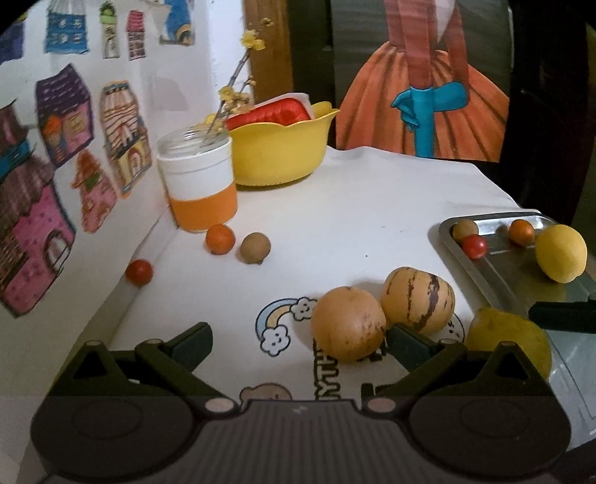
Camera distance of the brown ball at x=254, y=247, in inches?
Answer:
Approx. 9.5 inches.
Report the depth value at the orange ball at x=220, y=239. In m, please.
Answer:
Approx. 0.255 meters.
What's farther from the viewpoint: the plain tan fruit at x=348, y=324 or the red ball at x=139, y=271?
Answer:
The red ball.
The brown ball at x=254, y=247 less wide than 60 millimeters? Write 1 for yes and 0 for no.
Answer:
1
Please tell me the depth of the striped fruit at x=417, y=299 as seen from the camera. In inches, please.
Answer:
Approx. 5.9 inches.
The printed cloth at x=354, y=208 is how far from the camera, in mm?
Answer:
Approx. 325 millimeters.
